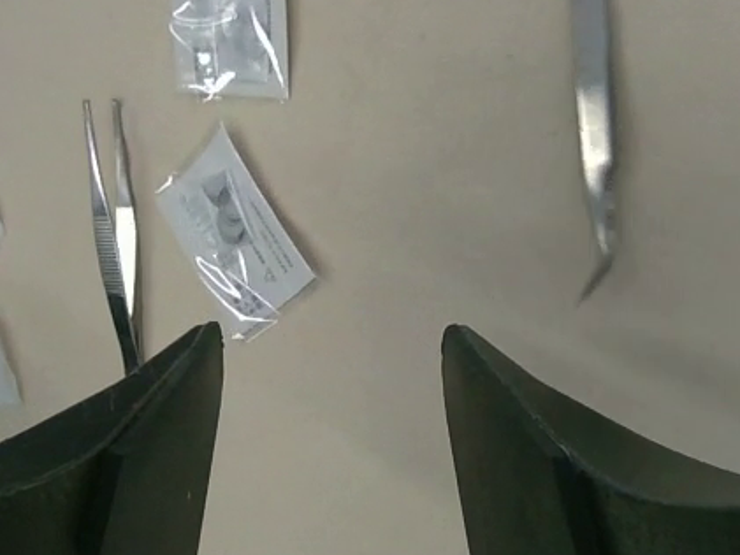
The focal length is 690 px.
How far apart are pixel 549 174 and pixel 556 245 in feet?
0.07

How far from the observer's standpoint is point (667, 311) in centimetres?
19.3

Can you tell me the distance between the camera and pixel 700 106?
0.594 ft

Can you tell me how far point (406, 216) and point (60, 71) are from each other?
0.17 meters

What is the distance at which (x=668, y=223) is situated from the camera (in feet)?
0.62

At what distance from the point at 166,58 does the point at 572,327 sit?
17.6 cm

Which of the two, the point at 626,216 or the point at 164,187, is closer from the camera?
the point at 626,216

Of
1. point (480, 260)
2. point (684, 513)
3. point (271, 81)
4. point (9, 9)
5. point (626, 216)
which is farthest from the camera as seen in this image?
point (9, 9)

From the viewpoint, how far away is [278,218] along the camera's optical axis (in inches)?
9.71

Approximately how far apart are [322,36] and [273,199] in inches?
2.32

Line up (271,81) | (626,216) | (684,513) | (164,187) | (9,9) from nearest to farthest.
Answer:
(684,513)
(626,216)
(271,81)
(164,187)
(9,9)

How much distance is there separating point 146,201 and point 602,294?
17.5 cm

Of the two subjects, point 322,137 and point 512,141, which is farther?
point 322,137

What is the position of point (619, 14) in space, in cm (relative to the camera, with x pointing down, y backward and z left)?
(-7.1, -18.5, -6.7)

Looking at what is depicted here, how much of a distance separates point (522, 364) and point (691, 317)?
0.05m

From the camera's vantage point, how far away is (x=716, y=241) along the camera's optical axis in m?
0.18

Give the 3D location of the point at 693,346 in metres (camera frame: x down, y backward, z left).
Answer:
(0.019, -0.192, -0.088)

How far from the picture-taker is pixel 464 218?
21.5cm

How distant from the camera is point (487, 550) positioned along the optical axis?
0.351ft

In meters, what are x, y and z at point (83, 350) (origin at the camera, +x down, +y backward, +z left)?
(0.033, -0.304, 0.128)

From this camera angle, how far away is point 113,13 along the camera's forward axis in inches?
10.45

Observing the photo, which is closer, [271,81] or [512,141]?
[512,141]

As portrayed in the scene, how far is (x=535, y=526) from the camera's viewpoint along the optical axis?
0.08 m
